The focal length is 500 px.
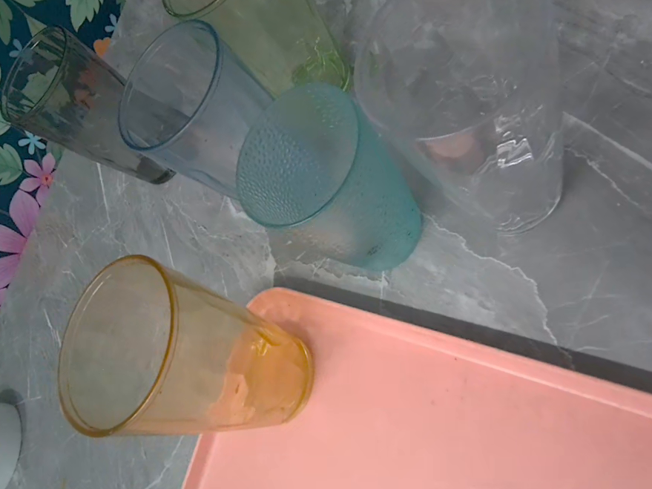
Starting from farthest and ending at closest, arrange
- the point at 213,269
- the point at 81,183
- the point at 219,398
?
1. the point at 81,183
2. the point at 213,269
3. the point at 219,398

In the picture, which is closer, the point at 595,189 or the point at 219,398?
the point at 219,398

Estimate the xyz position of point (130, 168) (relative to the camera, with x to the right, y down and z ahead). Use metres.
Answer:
(-0.184, -0.068, 0.480)

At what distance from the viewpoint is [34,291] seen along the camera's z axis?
0.566 meters

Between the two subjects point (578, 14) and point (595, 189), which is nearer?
point (595, 189)

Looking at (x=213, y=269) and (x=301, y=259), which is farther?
(x=213, y=269)

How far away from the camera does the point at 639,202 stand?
27.7 cm

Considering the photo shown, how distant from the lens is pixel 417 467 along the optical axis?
0.954ft

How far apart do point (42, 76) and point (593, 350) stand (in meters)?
0.459

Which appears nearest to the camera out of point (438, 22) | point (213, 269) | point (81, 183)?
point (438, 22)

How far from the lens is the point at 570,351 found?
0.272 meters

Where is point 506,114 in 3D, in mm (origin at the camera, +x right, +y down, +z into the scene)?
(69, -46, 189)

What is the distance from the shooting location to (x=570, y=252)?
0.943ft

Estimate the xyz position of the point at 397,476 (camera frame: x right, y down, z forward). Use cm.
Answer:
(4.4, 12.9, 29.5)

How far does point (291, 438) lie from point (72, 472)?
0.779ft

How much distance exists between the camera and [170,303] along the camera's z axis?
235 mm

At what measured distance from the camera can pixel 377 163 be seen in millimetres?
259

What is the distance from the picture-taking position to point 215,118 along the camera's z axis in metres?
0.282

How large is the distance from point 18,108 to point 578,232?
17.22 inches

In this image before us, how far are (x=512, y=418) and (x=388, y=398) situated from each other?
0.075 metres

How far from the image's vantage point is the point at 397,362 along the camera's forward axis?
0.318m

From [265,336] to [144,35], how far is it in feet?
1.537

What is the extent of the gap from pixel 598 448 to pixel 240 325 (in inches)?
7.66
